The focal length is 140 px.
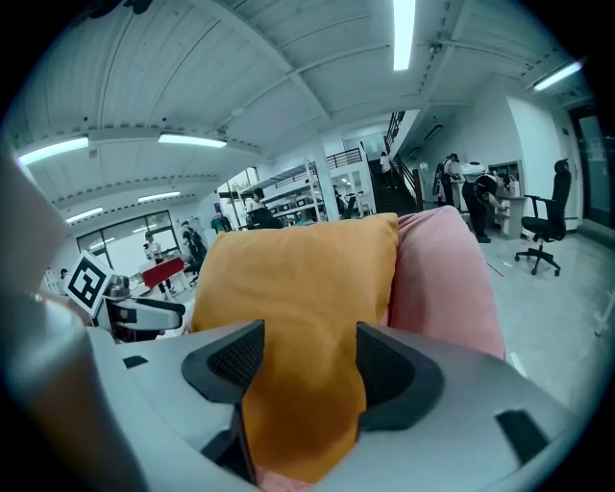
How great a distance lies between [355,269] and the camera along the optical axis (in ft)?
0.563

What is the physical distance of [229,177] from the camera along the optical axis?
3.751m

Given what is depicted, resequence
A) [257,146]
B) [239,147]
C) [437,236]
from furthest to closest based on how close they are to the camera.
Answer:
1. [257,146]
2. [239,147]
3. [437,236]

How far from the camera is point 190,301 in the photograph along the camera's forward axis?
6.953 feet

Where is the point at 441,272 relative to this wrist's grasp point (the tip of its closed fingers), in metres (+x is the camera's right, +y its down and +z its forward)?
(0.176, -0.024, 0.038)

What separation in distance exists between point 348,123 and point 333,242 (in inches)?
135.45

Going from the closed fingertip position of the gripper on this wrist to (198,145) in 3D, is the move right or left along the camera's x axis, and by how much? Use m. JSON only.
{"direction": "left", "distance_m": 2.140}

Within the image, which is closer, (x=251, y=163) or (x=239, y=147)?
(x=239, y=147)

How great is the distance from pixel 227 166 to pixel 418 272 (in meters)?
4.696

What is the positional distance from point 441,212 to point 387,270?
13.5cm

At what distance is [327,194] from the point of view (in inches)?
116.56

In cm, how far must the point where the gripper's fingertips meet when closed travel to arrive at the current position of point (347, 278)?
8.5

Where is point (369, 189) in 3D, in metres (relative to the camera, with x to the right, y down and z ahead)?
(1.944, -1.897, 4.225)

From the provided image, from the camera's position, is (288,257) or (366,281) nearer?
(366,281)

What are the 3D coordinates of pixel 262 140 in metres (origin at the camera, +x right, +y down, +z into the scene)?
(-1.061, -2.528, 2.829)

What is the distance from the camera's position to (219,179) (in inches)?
150.88

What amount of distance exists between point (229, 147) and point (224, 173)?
5.393 feet

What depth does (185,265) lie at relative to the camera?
262.6 cm

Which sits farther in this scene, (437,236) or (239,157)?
(239,157)

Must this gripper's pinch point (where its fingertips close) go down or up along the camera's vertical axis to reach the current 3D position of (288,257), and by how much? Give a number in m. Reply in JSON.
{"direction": "up", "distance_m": 0.042}

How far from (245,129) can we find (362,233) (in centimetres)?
330.6

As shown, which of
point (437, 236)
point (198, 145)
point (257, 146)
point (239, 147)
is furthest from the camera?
point (257, 146)

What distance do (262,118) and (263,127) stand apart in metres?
0.289

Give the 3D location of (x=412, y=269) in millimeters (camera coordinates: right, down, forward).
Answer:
(152, 30, 184)

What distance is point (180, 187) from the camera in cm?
319.1

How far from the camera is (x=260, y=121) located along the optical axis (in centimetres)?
211.1

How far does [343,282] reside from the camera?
0.553ft
